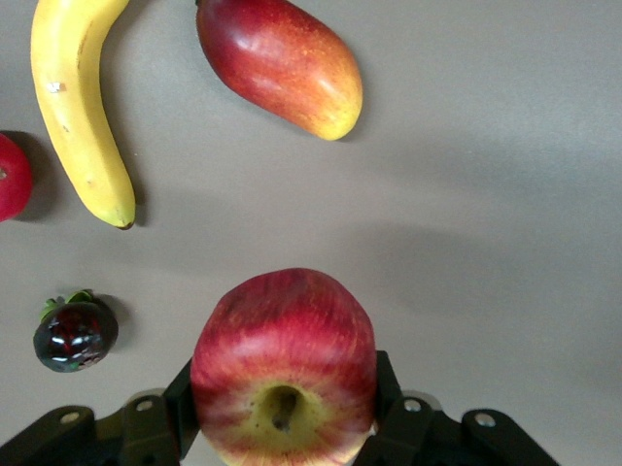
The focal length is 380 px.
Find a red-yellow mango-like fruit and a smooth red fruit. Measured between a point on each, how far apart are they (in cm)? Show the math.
Red-yellow mango-like fruit: at (282, 63), depth ≈ 21.9 cm
Smooth red fruit: at (10, 174), depth ≈ 27.0 cm
Gap in the image plane ≈ 20.9 cm
Depth gap = 27.0 − 21.9 = 5.1 cm
Straight-line distance = √(gap in the image plane² + depth gap²) = √(20.9² + 5.1²) = 21.5 cm
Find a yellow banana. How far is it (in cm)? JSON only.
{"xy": [78, 116], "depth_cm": 25.8}
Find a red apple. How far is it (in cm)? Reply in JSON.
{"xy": [282, 365], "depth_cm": 11.6}
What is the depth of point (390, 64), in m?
0.266
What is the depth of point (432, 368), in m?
0.341
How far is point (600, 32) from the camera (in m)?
0.251
